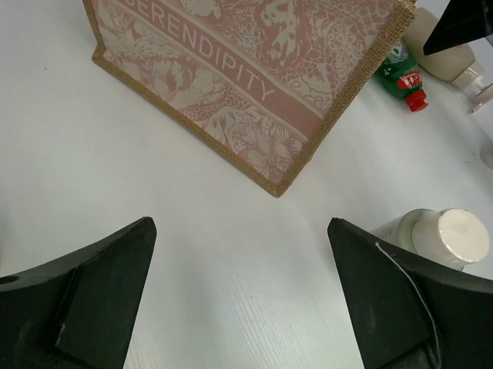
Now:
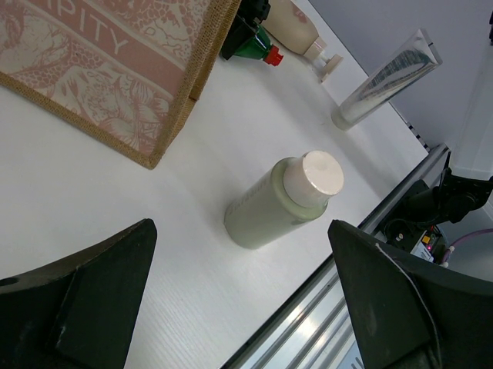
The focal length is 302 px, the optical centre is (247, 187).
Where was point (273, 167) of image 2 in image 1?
[403, 217]
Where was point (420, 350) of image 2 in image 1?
on the gripper
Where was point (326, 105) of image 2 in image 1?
[475, 140]
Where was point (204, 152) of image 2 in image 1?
[328, 185]
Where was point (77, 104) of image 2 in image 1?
[223, 135]
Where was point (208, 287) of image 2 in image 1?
[316, 320]
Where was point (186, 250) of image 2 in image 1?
[299, 280]
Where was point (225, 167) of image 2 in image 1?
[347, 202]
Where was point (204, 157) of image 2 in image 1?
[327, 190]
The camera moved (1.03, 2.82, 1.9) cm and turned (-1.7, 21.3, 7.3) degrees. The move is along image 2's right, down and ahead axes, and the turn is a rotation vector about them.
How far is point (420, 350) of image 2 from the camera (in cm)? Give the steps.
Same point in image 1: it moves with the camera, so can't triangulate
Estimated depth ≈ 7.2 cm
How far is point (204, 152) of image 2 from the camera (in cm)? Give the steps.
Same point in image 1: (328, 185)
Lens distortion: small
With the camera's turn undone = (328, 185) rotated by (1.7, -21.3, -7.3) degrees = (213, 173)
Disparity in y = 173 - 152 = 21 px
Pixels from centre = 173 - 187 = -14 px
Depth = (focal length × move down - pixels from centre × move ahead) / disparity = (302 × 2.82 - (-14) × 1.9) / 21 = (851.64 - (-26.6)) / 21 = 878.24 / 21 = 41.8 cm
